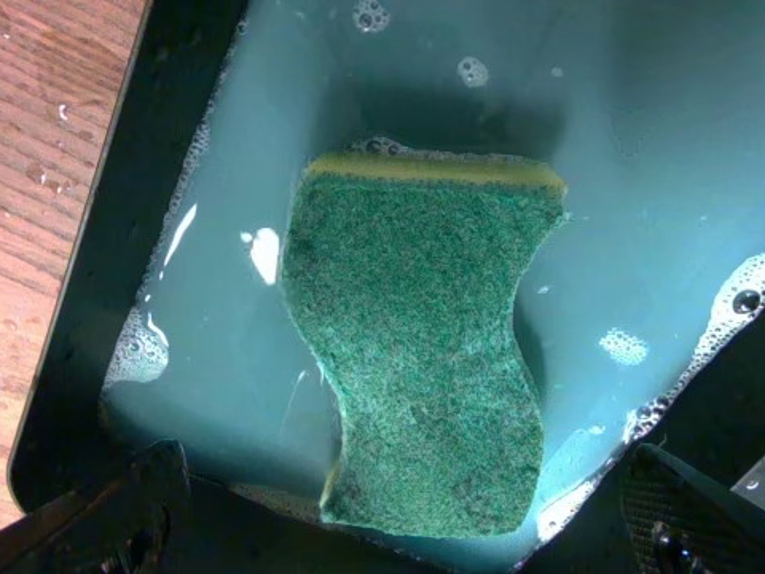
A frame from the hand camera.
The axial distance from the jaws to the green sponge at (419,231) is 1.9 inches.
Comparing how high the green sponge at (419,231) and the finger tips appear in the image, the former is higher.
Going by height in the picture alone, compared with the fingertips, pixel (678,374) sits higher.
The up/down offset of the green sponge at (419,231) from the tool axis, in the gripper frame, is 1.1 inches up.
